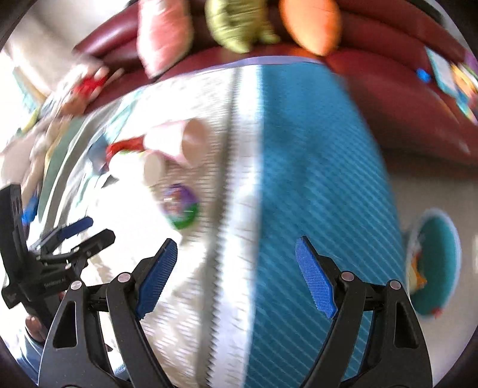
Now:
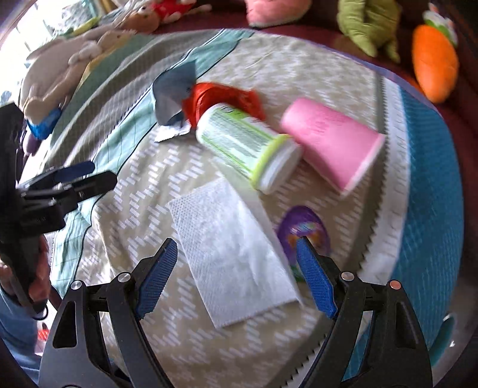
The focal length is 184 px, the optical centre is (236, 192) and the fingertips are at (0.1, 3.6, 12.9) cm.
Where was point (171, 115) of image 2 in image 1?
[100, 168]
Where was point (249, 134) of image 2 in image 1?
[133, 160]
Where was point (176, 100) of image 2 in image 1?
[101, 159]
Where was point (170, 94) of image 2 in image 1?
[97, 157]
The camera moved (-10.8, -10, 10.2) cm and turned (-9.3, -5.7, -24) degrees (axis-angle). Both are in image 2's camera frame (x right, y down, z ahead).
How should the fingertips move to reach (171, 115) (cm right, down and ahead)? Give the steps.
In image 1: (100, 168)
Lens distortion: too large to triangulate
Depth ≈ 17.7 cm
Right of the camera ≈ -7.0 cm
Down from the camera ≈ -8.4 cm
Offset = (right, down, depth) - fingertips = (-7.0, -8.4, 17.7) - (0.1, 3.6, 12.9) = (-7.1, -12.0, 4.8) cm
Would the fingertips close on that exact spot? no
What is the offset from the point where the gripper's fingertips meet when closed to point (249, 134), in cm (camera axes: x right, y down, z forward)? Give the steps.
In image 1: (133, 160)
Lens distortion: too large to triangulate
Depth ≈ 14.1 cm
Right of the camera ≈ 1.1 cm
Down from the camera ≈ -4.6 cm
Offset = (right, down, depth) - fingertips = (1.1, -4.6, 14.1) - (0.1, 3.6, 12.9) = (1.0, -8.2, 1.2) cm
Would the fingertips close on that exact spot? no
